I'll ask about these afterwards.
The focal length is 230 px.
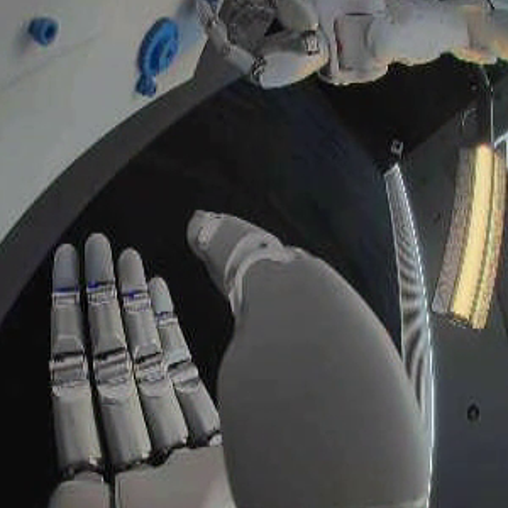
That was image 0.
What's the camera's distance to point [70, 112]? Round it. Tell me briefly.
15 centimetres.
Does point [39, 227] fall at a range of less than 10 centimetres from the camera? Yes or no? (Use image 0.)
No
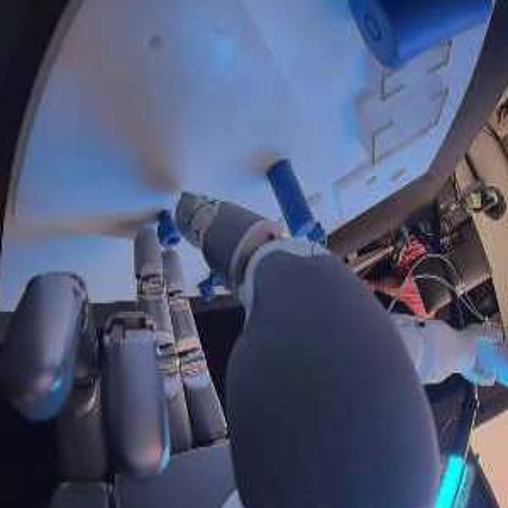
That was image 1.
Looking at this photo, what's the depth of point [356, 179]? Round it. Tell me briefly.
Roughly 22 centimetres from the viewpoint.
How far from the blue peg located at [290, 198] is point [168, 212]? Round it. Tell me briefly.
Straight line: 7 centimetres.
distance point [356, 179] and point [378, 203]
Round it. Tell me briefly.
Looks like 18 centimetres.
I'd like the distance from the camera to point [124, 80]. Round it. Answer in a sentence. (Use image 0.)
It's roughly 21 centimetres from the lens.
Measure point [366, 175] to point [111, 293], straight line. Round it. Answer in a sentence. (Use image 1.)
That's roughly 27 centimetres.
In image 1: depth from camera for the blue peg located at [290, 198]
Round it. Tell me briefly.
Somewhere near 13 centimetres.
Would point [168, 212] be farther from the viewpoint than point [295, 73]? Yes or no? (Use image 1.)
Yes
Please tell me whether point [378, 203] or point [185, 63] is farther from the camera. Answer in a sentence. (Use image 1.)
Point [378, 203] is deeper.
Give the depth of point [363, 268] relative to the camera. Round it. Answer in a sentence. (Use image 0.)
It's about 169 centimetres away.
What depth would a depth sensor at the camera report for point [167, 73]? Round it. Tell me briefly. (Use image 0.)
29 centimetres from the camera.
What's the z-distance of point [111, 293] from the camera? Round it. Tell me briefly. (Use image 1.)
19 centimetres, roughly.
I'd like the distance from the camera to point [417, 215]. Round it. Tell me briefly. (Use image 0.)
Around 230 centimetres.
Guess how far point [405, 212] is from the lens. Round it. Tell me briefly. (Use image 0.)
249 centimetres.
